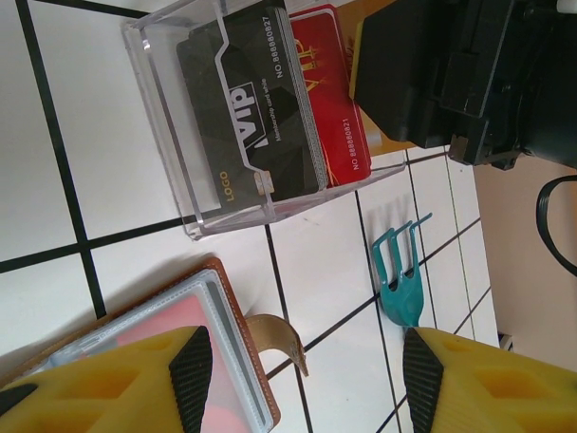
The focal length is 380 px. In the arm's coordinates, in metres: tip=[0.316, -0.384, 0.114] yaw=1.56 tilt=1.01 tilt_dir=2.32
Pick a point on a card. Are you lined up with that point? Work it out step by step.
Card: at (321, 52)
Where the gripper would land if lowered vertically: (134, 314)
Offset right in the picture: about 0.061 m
Offset up in the picture: about 0.125 m
Picture right, in the arm's axes = (cos(yaw), sin(yaw)) = (cos(1.56), sin(1.56)) = (0.011, 1.000)
Picture up, in the arm's axes = (-sin(yaw), cos(yaw)) = (-1.000, 0.011)
Move = offset right * picture right + offset up * picture up = 0.061 * (0.011, 1.000) + 0.125 * (-1.000, 0.011) = (-0.124, 0.062) m
Target = tip + move = (0.316, -0.384) + (-0.124, 0.062) = (0.192, -0.322) m
Length of the move = sqrt((-0.124)^2 + 0.062^2) = 0.139 m
Lined up (within 0.02 m)? 0.139 >= 0.02, so no
